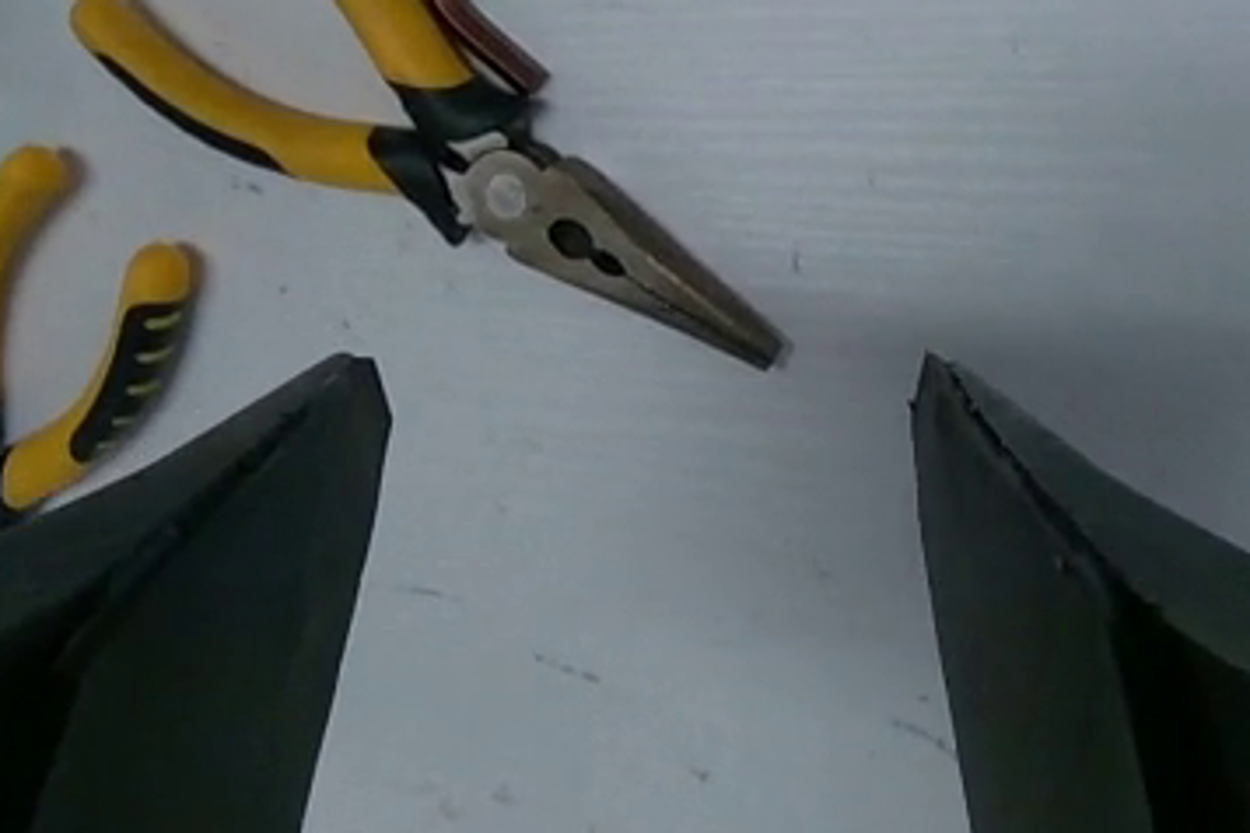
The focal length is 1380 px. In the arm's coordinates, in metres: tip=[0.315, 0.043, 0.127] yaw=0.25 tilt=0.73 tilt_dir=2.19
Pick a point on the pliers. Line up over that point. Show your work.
Pliers: pixel (474, 166)
Going straight down, the gripper lands at: (861, 204)
Gap right in the picture: about -0.073 m
Gap up in the picture: about 0.004 m
Picture right, in the arm's axes = (cos(yaw), sin(yaw)) = (cos(0.25), sin(0.25)) = (0.969, 0.247)
Picture up, in the arm's axes = (-sin(yaw), cos(yaw)) = (-0.247, 0.969)
Move = gap right * picture right + gap up * picture up = -0.073 * (0.969, 0.247) + 0.004 * (-0.247, 0.969) = (-0.072, -0.014) m
Target = tip + move = (0.315, 0.043) + (-0.072, -0.014) = (0.243, 0.029) m
Distance to move = sqrt((-0.072)^2 + (-0.014)^2) = 0.073 m
Already lined up (within 0.02 m)? 0.073 >= 0.02, so no
